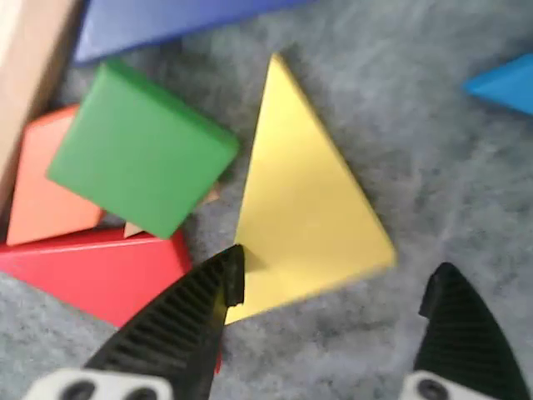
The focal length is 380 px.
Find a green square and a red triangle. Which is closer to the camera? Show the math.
Green square: at (139, 153), depth ~ 9.9 cm
Red triangle: at (102, 272), depth ~ 12.8 cm
Compare the depths: 9.9 < 12.8
Closer: green square
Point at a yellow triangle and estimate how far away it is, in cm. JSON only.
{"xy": [311, 235], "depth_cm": 12.1}
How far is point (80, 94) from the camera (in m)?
0.108
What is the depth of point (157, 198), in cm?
10.5
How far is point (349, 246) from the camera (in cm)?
12.2
